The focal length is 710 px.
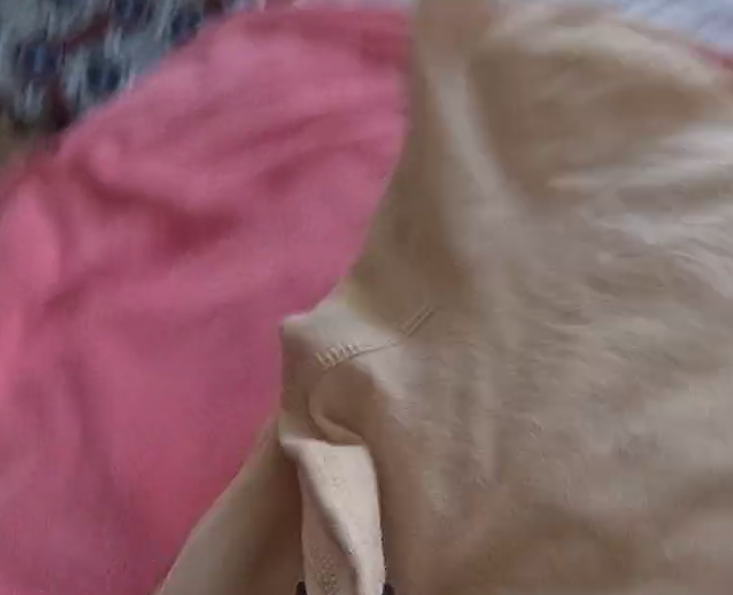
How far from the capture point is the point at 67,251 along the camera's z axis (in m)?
0.272

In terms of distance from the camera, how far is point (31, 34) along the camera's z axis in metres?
1.022

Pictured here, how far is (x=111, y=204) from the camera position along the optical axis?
287mm

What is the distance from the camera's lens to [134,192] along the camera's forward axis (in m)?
0.289

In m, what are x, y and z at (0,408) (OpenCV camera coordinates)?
(-0.125, 0.034, 0.221)

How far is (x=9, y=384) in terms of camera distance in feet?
0.747

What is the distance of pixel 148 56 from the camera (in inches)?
47.81

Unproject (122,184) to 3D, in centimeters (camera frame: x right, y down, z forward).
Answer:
(-10.3, -5.1, 29.3)

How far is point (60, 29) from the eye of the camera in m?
1.060

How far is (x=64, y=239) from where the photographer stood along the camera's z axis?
277 mm

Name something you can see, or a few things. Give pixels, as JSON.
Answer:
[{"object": "beige garment", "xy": [669, 344]}]
